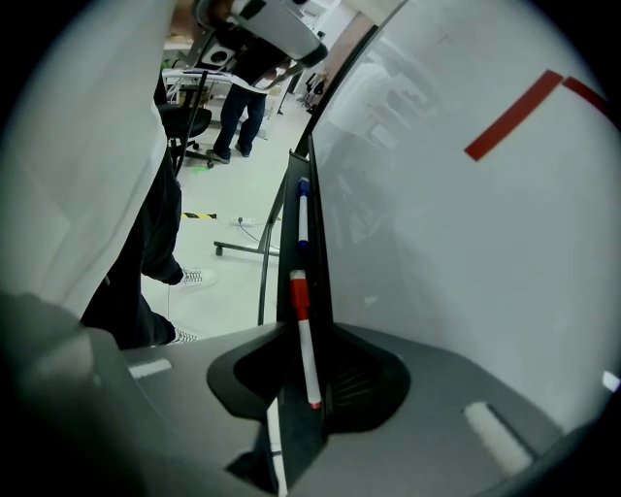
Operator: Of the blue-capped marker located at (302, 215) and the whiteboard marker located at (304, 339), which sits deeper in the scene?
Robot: Farther: the blue-capped marker
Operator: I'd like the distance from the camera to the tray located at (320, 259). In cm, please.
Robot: The camera is 15.2 cm from the tray located at (320, 259).
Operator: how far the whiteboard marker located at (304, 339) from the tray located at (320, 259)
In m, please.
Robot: They're about 0.078 m apart.
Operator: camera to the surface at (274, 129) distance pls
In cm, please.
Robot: Somewhere near 179.8 cm.
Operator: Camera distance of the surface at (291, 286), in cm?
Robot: 12.9 cm or so.
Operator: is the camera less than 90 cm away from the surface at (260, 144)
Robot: no
